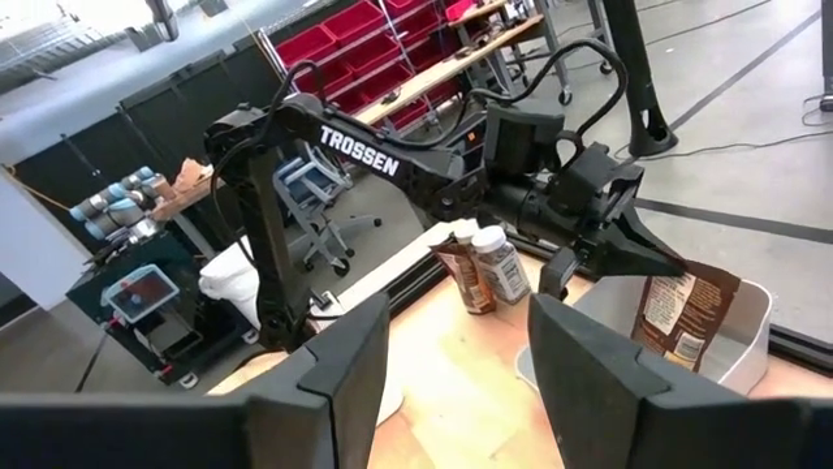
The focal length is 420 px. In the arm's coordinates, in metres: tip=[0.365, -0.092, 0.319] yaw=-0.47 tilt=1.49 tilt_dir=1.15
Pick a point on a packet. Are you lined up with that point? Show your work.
Packet: pixel (673, 313)
Going straight down, the gripper lands: below the picture
Error right in the picture: about 0.113 m
Error up in the picture: about 0.228 m
Picture right, in the arm's axes = (cos(yaw), sin(yaw)) = (cos(-0.47), sin(-0.47)) = (0.892, -0.453)
Picture up, in the arm's axes = (-sin(yaw), cos(yaw)) = (0.453, 0.892)
Move = error right * picture right + error up * picture up = 0.113 * (0.892, -0.453) + 0.228 * (0.453, 0.892) = (0.204, 0.152) m
New position = tip + move = (0.365, -0.092) + (0.204, 0.152) = (0.569, 0.060) m
Distance to move = sqrt(0.204^2 + 0.152^2) = 0.254 m
Lined up (within 0.02 m)? 0.254 >= 0.02, so no
